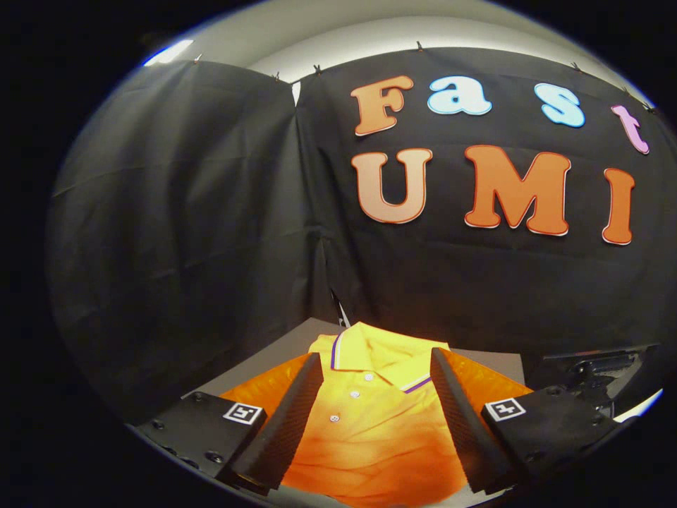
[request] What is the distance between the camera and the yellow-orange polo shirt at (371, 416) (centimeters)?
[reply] 19.4 cm.
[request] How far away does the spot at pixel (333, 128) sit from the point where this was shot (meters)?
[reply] 0.858 m.
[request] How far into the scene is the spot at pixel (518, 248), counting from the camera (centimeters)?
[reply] 55.1 cm.
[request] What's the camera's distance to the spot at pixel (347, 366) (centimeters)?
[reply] 28.3 cm.
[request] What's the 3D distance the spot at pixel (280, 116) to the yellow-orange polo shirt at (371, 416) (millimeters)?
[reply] 1082 mm.
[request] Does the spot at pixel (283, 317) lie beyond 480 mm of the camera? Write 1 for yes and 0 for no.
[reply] 1
